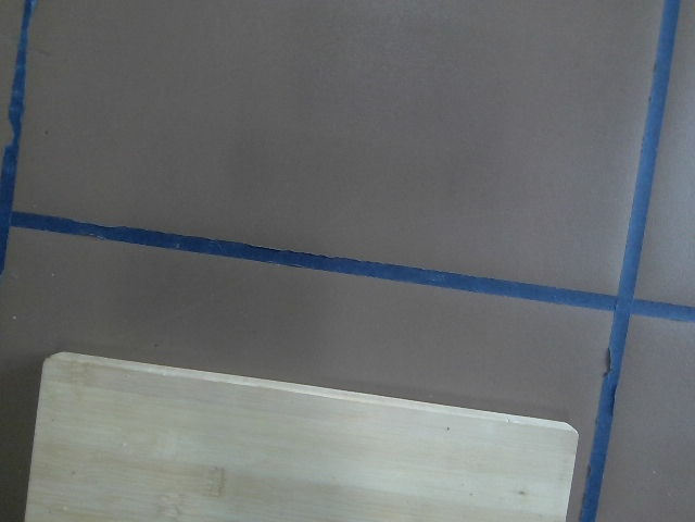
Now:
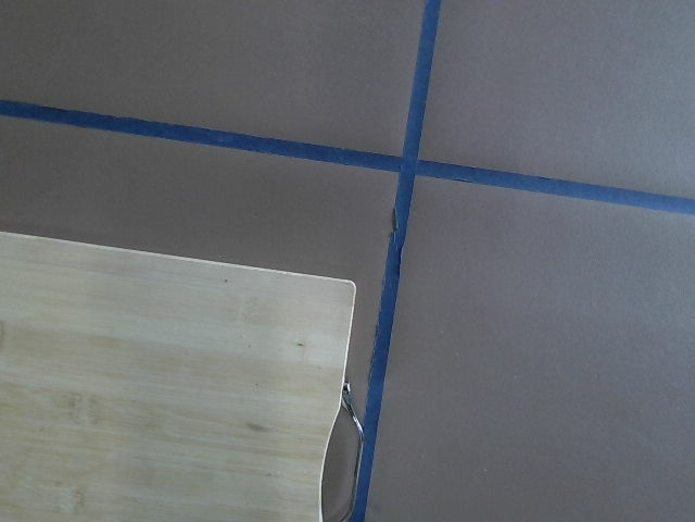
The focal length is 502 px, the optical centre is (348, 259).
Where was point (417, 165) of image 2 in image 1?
[633, 305]
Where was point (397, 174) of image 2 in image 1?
[612, 313]
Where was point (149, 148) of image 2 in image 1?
[361, 288]
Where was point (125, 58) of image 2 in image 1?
[338, 197]
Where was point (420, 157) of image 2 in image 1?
[636, 296]
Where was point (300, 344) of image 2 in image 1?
[522, 492]
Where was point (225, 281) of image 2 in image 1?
[444, 427]
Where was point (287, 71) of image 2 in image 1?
[501, 209]
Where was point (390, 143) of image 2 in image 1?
[605, 282]
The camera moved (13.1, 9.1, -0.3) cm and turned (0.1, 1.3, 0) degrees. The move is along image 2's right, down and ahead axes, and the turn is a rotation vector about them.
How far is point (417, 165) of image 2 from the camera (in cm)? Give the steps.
In image 1: (633, 305)
Lens distortion: small
Corrected for the turn = (633, 305) rotated by (-0.1, -1.3, 0) degrees = (618, 305)
Disparity in x = 618 - 417 = 201 px
Pixels from centre = 618 - 348 = 270 px
Depth = (focal length · move right - pixels from centre · move ahead) / disparity = (502 · 13.1 - 270 · (-0.3)) / 201 = (6576.2 - (-81)) / 201 = 6657.2 / 201 = 33.1 cm
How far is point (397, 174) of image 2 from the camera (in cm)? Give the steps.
In image 1: (612, 313)
Lens distortion: small
Corrected for the turn = (612, 313) rotated by (-0.1, -1.3, 0) degrees = (598, 313)
Disparity in x = 598 - 397 = 201 px
Pixels from centre = 598 - 348 = 250 px
Depth = (focal length · move right - pixels from centre · move ahead) / disparity = (502 · 13.1 - 250 · (-0.3)) / 201 = (6576.2 - (-75)) / 201 = 6651.2 / 201 = 33.1 cm
